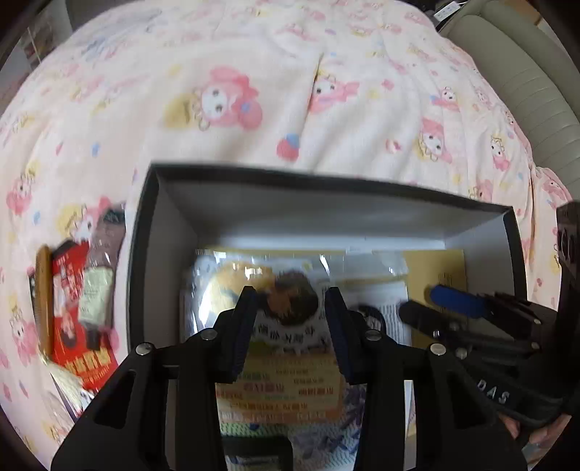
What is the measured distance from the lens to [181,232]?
5.33 inches

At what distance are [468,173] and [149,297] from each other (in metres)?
0.41

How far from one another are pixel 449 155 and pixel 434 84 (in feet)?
0.63

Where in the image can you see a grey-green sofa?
(526, 91)

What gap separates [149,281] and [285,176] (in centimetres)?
8.4

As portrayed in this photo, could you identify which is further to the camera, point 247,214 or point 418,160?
point 418,160

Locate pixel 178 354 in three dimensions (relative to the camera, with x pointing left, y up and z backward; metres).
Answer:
(0.042, -0.045, -0.069)

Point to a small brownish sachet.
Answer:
(102, 275)

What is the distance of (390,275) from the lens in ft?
0.54

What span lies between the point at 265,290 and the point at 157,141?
0.550 ft

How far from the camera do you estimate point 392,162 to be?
0.23 meters

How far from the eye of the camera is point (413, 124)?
0.807ft

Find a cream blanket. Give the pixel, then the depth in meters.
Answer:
[254,73], 0.195 meters

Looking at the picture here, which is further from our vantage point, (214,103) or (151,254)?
(214,103)

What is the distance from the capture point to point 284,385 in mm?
124

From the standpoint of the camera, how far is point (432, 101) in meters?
0.27

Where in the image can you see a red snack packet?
[73,308]

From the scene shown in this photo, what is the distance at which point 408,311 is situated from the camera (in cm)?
13.3

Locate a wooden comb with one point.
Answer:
(42, 290)

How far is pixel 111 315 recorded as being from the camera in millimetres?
126

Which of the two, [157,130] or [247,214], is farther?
[157,130]

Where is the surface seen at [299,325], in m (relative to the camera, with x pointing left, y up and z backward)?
(-0.007, -0.058, -0.137)

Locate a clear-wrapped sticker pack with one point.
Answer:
[290, 362]
